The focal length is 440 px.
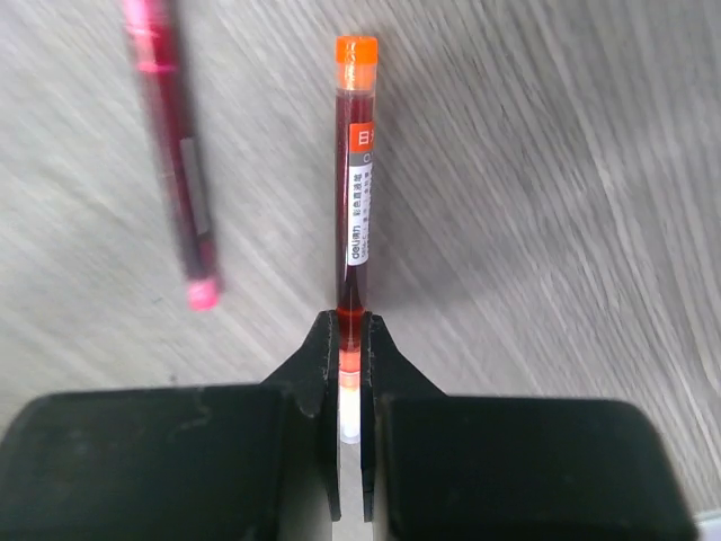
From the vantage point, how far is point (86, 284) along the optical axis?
15.9cm

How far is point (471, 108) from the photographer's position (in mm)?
119

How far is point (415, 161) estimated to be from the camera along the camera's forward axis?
12.8cm

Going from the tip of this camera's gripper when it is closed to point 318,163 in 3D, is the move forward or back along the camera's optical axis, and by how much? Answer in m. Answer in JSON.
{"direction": "back", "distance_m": 0.020}

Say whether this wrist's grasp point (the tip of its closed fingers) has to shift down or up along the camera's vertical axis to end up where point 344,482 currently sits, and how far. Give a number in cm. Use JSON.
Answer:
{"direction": "down", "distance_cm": 9.1}

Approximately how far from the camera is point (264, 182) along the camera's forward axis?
13.4 centimetres

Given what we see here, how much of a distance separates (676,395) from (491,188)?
126 mm

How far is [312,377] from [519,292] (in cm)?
9.2

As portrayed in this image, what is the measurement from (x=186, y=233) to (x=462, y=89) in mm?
93

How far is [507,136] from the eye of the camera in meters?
0.123

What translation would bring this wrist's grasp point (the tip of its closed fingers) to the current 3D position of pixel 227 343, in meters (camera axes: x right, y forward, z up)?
(-0.050, 0.023, -0.011)

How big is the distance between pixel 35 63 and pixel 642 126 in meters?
0.166

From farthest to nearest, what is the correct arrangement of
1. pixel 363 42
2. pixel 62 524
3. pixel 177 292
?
pixel 177 292 > pixel 363 42 > pixel 62 524

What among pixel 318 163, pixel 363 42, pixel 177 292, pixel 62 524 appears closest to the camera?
pixel 62 524

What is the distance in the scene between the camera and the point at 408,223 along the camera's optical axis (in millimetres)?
140

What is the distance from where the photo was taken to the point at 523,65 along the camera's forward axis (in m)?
0.113

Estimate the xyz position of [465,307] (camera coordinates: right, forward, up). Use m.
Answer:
(0.037, 0.158, -0.013)

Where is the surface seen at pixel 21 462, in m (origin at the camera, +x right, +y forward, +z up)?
(-0.024, 0.031, -0.014)

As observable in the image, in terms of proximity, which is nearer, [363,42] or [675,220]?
[363,42]

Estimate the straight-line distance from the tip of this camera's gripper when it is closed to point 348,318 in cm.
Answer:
0.8

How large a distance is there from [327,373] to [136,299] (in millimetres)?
102

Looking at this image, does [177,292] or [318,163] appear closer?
[318,163]

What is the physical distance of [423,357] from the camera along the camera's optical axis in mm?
172

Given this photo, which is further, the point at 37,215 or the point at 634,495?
the point at 37,215

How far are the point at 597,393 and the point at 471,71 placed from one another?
14.0 cm

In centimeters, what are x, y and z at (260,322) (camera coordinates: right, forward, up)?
(-3.8, 16.5, -2.0)

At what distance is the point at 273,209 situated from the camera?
13.9 centimetres
